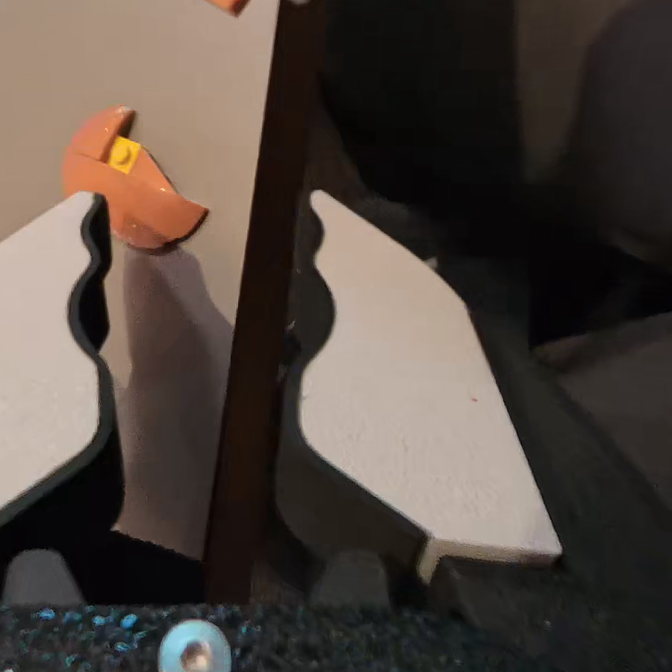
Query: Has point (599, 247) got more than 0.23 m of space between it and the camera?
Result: yes
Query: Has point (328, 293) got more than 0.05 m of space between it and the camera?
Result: yes
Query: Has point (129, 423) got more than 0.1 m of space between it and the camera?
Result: yes
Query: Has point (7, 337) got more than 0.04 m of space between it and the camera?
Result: yes
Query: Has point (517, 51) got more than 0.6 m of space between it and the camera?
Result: no
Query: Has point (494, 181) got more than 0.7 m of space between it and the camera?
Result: no
